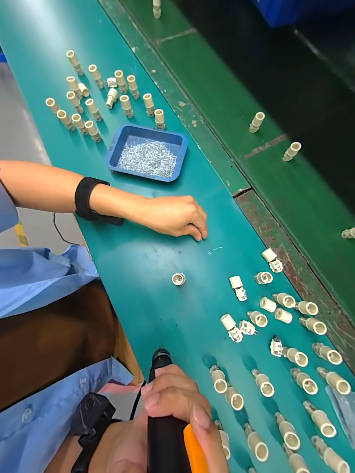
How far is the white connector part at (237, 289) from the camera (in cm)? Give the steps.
Edge pixels: (233, 276), (243, 301)
Real size ≈ 4.9 cm
Apparent size = √((243 - 233)² + (301 - 276)²) = 27 px
Focal length ≈ 170 px
Distance from the camera = focal length × real size / apparent size = 170 × 4.9 / 27 = 30.9 cm
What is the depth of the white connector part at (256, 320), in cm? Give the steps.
Edge pixels: (247, 312), (267, 324)
Real size ≈ 3.9 cm
Apparent size = √((267 - 247)² + (324 - 312)²) = 23 px
Distance from the camera = focal length × real size / apparent size = 170 × 3.9 / 23 = 28.8 cm
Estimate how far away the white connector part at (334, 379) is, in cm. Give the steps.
Edge pixels: (317, 367), (350, 392)
Real size ≈ 6.5 cm
Apparent size = √((350 - 317)² + (392 - 367)²) = 41 px
Distance from the camera = focal length × real size / apparent size = 170 × 6.5 / 41 = 27.0 cm
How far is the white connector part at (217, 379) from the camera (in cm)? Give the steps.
Edge pixels: (214, 365), (222, 393)
Real size ≈ 4.7 cm
Apparent size = √((222 - 214)² + (393 - 365)²) = 29 px
Distance from the camera = focal length × real size / apparent size = 170 × 4.7 / 29 = 27.6 cm
